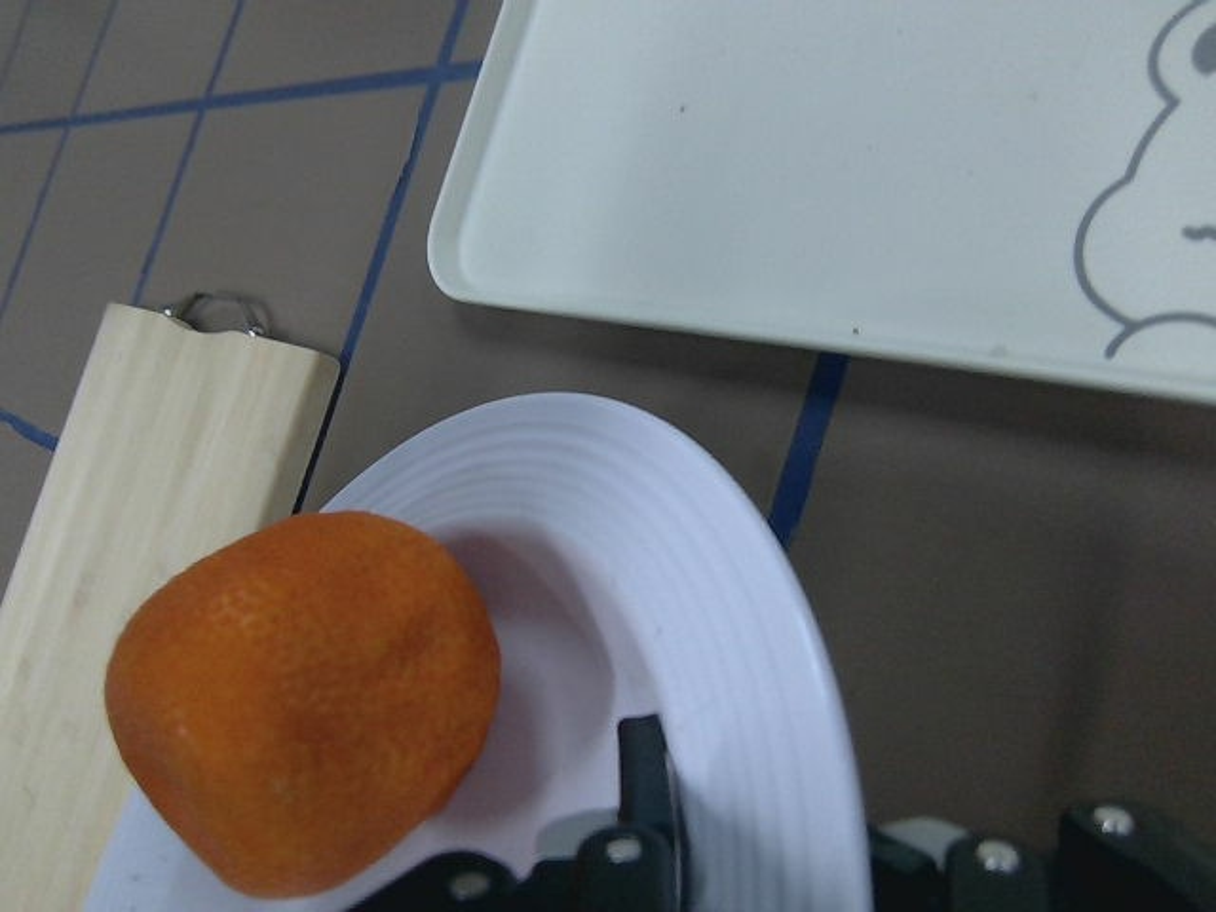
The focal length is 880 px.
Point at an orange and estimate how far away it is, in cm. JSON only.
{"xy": [301, 692], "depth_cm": 15.6}
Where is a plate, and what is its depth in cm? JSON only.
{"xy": [643, 593], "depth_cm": 14.9}
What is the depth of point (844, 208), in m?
0.27
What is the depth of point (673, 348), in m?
0.30
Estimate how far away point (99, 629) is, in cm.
47.6
